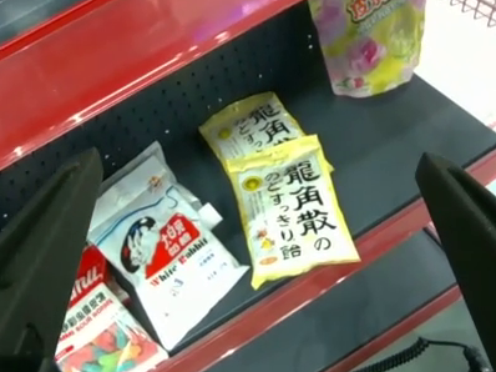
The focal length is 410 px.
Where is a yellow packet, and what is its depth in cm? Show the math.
Position in the image: (299, 240)
Endpoints: (242, 222), (336, 197)
Size in pixels = sqrt((336 - 242)**2 + (222 - 197)**2) = 97 px
True size ~ 12.5 cm
Distance = focal length * true size / size in pixels = 410 * 12.5 / 97 = 52.8 cm
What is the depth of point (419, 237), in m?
0.890
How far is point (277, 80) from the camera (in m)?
0.665
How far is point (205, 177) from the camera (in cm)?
60.9
